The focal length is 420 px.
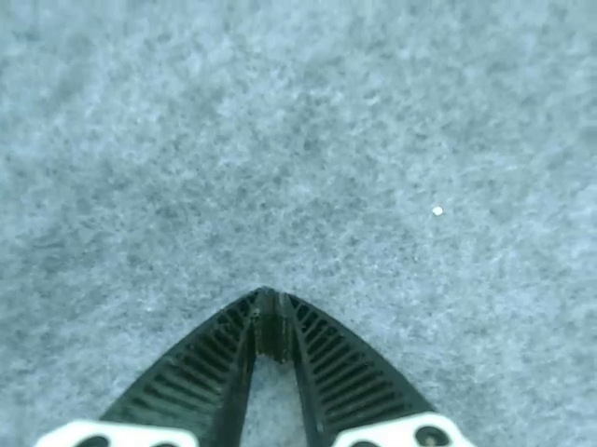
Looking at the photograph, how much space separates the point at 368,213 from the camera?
0.12 m

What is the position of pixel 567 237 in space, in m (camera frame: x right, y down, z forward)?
(0.072, 0.004, 0.117)

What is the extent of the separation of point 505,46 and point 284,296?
0.09 m

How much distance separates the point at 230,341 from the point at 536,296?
85mm

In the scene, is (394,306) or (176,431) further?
(394,306)

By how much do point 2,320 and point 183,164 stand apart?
0.229 ft

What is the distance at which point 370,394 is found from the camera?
0.09 meters

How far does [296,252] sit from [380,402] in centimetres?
4.7

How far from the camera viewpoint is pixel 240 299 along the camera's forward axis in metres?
0.11

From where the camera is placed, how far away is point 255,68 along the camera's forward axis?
4.26 inches

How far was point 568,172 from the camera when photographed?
11.5cm

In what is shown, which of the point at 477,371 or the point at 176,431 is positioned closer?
the point at 176,431

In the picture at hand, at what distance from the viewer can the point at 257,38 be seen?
10.8 centimetres

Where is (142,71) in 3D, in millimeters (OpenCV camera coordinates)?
(-44, -40, 110)

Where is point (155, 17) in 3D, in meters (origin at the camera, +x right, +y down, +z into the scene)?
(-0.040, -0.053, 0.109)

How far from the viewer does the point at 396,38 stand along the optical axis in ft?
0.35

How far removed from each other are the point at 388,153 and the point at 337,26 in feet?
0.11

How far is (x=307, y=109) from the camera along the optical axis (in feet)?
0.36

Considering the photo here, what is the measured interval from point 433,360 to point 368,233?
4.1 cm

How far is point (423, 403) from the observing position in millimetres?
84
